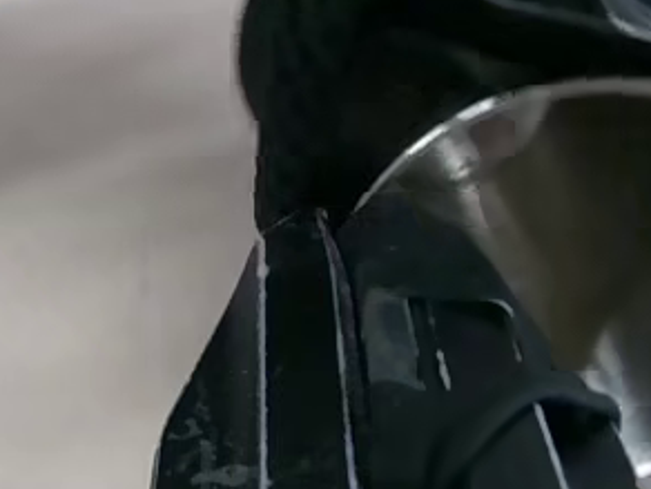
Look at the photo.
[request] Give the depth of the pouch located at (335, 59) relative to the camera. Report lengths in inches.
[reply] 3.4 in
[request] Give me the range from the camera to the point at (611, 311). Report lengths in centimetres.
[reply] 11.2 cm
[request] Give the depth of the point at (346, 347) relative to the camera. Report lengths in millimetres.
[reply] 67 mm
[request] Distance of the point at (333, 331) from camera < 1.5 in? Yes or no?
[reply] no
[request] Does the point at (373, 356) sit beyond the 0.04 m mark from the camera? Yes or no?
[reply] yes
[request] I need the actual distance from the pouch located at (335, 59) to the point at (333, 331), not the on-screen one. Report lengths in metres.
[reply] 0.032 m
